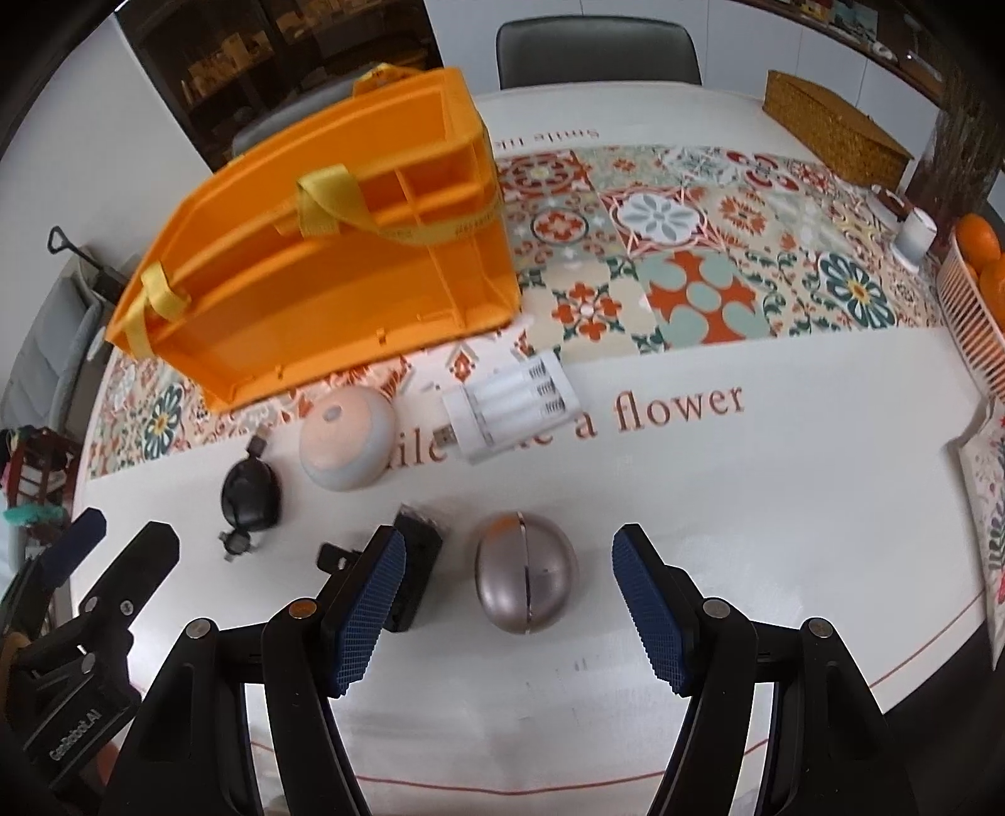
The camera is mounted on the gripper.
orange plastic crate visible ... Yes
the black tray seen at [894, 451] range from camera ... Not visible
